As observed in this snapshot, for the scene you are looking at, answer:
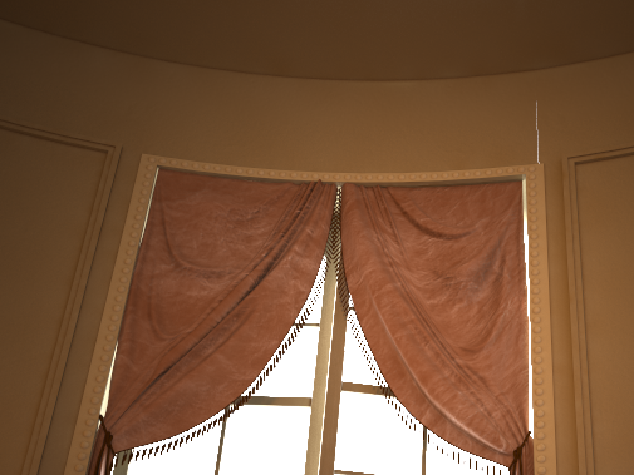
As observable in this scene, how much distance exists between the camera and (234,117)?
4.25 meters

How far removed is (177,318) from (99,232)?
440 mm

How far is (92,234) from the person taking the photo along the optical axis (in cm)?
380

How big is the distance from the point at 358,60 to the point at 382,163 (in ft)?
1.53

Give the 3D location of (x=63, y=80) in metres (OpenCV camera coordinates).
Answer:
(-0.92, -0.56, 4.22)

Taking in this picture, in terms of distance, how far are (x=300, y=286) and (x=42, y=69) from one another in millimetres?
1312

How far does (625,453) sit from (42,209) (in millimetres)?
2069

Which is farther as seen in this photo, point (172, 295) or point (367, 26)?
point (367, 26)

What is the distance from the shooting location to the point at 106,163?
158 inches

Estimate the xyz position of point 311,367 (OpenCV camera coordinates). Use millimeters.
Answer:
(-17, 442, 3763)

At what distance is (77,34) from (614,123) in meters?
2.01

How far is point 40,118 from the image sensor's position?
13.4 feet

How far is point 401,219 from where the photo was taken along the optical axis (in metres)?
3.92

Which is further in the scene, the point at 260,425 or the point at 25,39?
the point at 25,39

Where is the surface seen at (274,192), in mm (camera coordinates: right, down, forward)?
(-149, -158, 4021)

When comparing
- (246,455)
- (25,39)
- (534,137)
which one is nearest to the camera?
(246,455)

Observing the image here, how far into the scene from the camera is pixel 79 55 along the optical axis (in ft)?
14.2

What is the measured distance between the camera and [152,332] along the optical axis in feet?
11.8

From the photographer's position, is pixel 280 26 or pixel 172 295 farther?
pixel 280 26

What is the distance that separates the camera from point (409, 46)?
13.9ft

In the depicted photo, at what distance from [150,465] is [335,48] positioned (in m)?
1.71

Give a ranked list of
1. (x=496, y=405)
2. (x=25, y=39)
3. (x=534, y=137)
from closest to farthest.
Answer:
(x=496, y=405) → (x=534, y=137) → (x=25, y=39)

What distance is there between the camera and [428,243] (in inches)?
150
